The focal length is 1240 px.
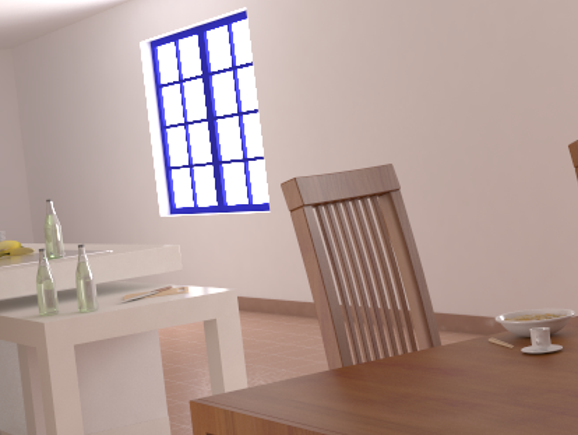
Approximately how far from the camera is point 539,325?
86.0 inches

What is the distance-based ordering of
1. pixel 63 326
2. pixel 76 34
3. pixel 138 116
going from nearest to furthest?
pixel 63 326 → pixel 138 116 → pixel 76 34

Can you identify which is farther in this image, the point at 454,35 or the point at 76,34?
the point at 76,34

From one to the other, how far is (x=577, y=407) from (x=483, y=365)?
359mm

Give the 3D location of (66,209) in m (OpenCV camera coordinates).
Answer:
(-2.14, -0.08, 11.77)

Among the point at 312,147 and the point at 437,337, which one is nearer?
the point at 437,337

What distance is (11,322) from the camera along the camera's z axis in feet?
14.2

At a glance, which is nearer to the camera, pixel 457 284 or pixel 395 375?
pixel 395 375

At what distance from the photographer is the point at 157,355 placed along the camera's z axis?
15.7ft

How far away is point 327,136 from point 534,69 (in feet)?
6.20

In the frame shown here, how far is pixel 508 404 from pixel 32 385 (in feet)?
10.1

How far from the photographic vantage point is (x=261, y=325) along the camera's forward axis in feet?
26.9

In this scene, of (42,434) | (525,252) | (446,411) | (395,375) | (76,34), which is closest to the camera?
(446,411)

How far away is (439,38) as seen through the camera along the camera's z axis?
6897mm

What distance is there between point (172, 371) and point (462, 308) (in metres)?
1.65

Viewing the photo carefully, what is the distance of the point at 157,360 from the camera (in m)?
4.79

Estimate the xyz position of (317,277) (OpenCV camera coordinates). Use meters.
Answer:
(0.05, 0.11, 2.31)

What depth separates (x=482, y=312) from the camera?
690 centimetres

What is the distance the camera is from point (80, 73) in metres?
11.1

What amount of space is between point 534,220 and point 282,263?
8.15 feet

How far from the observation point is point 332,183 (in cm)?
241

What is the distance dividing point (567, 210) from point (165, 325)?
270 cm

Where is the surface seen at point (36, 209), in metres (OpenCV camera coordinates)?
(-2.56, -0.08, 12.43)
